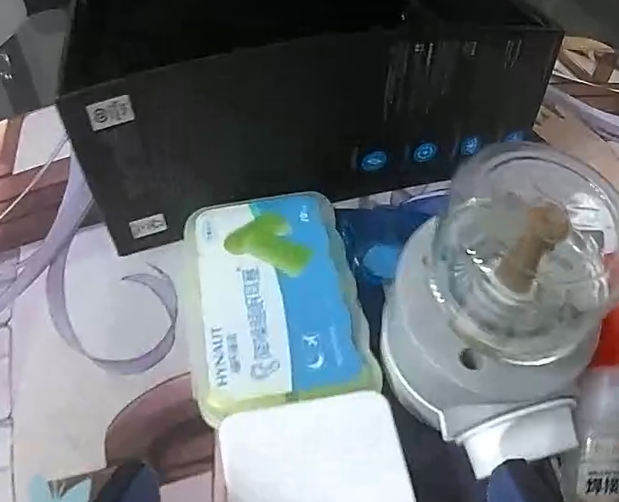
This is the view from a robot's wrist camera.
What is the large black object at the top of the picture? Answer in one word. Box
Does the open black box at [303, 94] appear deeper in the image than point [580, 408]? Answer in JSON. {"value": true}
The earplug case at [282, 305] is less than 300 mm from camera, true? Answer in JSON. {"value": true}
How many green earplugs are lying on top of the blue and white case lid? There are two green earplugs on the lid.
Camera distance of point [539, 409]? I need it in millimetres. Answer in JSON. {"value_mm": 115}
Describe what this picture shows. A cluttered, patterned surface holds a large black box, a blue and white case labelled HYNAUT with green pieces on its lid, a plain white object, and a white device with a clear round top.
